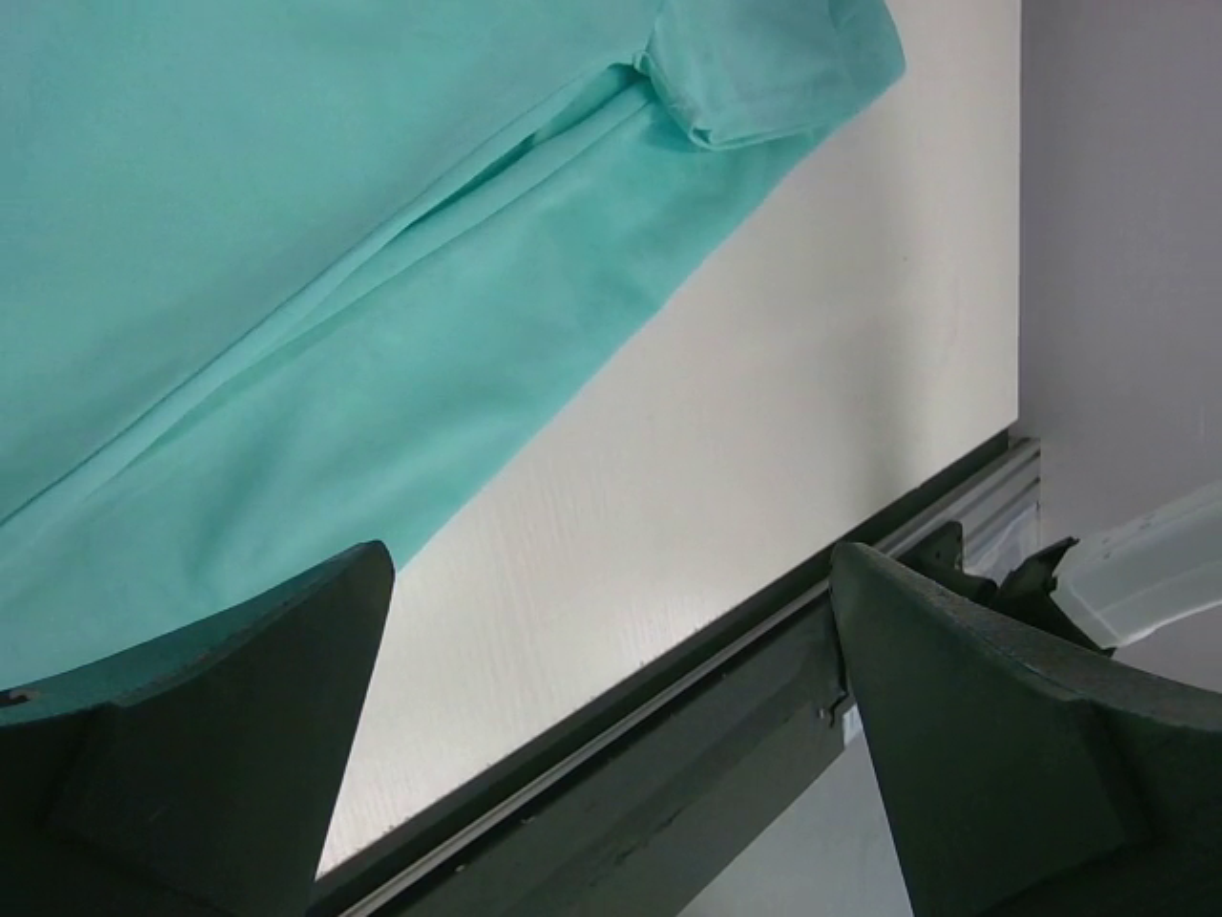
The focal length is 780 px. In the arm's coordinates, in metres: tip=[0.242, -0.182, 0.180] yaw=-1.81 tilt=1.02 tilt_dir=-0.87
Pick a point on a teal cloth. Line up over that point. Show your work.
Teal cloth: at (329, 243)
Where the gripper would land: (271, 488)
Offset right in the image ≈ 0.023 m
Offset up in the image ≈ 0.085 m
Image right, in the arm's axes = (cos(yaw), sin(yaw)) = (cos(-1.81), sin(-1.81)) = (-0.237, -0.972)
Image up, in the arm's axes = (-sin(yaw), cos(yaw)) = (0.972, -0.237)
Move = offset right × image right + offset up × image up = 0.023 × (-0.237, -0.972) + 0.085 × (0.972, -0.237) = (0.077, -0.043) m
New position = tip + move = (0.242, -0.182) + (0.077, -0.043) = (0.319, -0.225) m
Length of the move = √(0.077² + (-0.043)²) = 0.088 m
Lined up before moving (within 0.02 m)? 0.088 ≥ 0.02, so no
